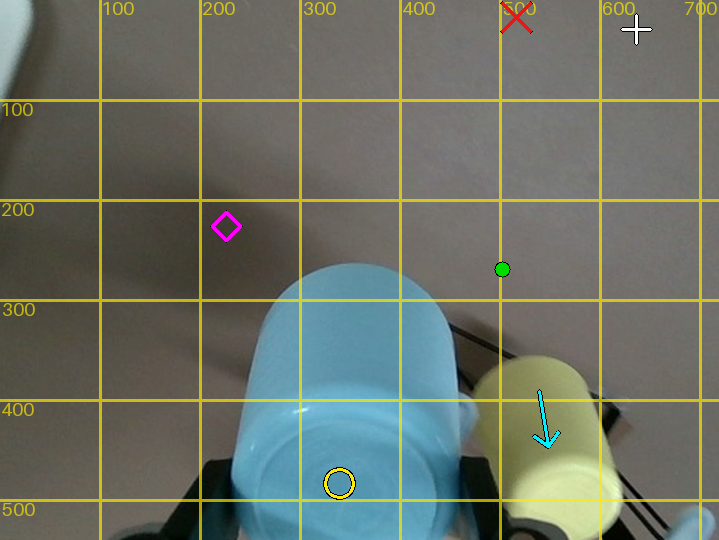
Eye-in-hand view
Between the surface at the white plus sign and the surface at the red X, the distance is 8.5 cm.
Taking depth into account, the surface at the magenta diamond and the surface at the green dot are 19.7 cm apart.
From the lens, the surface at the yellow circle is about 14.4 cm away.
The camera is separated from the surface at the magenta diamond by 40.3 cm.
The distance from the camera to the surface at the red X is 38.1 cm.
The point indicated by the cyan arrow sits 30.5 cm from the camera.
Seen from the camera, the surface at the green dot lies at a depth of 42.4 cm.
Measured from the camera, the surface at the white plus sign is 38.8 cm away.
